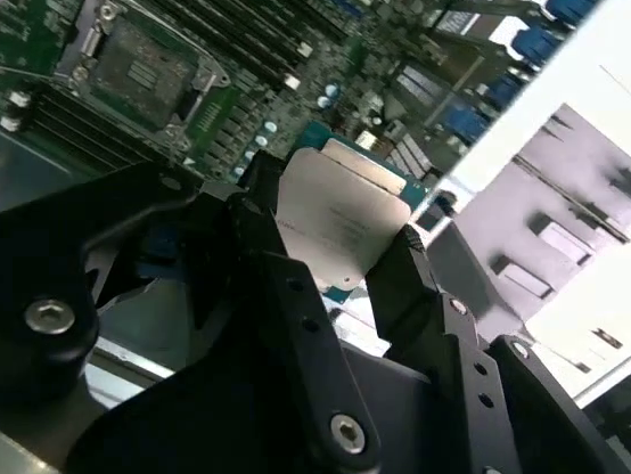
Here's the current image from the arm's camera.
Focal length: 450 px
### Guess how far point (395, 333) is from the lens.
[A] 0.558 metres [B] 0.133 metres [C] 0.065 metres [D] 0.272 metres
[B]

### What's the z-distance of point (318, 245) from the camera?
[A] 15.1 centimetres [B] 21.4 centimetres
[A]

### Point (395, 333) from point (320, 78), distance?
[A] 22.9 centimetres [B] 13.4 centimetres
[A]

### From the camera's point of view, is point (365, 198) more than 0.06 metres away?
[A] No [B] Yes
[B]

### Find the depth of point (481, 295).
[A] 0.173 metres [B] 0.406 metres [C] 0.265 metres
[C]

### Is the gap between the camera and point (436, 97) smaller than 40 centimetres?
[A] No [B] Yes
[B]

